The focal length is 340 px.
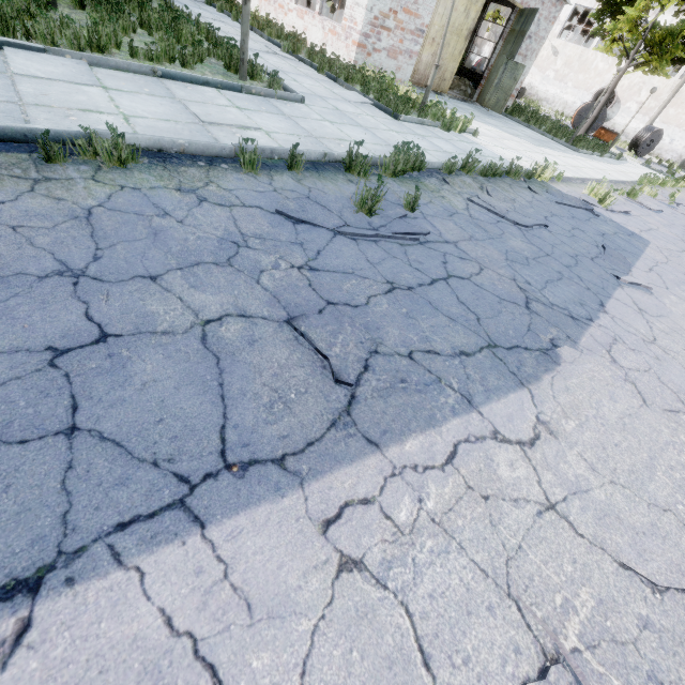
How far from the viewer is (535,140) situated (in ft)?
50.2

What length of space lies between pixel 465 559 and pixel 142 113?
6078mm

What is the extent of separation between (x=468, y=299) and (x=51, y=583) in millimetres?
3684

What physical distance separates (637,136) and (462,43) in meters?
20.9

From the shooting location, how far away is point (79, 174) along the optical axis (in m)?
3.20

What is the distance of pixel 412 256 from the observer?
13.1ft

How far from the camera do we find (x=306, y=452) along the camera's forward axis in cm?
194

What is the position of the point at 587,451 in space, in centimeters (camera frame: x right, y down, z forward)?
(184, 82, 257)

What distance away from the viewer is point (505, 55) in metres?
16.6

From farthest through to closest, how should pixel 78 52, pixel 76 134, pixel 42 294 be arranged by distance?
pixel 78 52 → pixel 76 134 → pixel 42 294

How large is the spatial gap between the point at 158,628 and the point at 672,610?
104 inches

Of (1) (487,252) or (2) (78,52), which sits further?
(2) (78,52)

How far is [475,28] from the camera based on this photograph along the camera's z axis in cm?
2097

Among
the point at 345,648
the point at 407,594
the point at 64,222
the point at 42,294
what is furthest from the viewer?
the point at 64,222

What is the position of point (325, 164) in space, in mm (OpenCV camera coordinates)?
(-258, -2770, 5324)

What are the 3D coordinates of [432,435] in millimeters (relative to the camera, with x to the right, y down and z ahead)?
(602, 616, 2279)

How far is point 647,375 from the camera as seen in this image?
3650 mm

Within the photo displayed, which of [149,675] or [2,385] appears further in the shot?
[2,385]

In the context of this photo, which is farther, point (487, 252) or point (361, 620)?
point (487, 252)

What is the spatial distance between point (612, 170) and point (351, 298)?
63.4ft

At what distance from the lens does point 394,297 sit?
3.30 meters

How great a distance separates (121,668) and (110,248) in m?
2.55

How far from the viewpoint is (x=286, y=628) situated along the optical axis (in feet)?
4.55
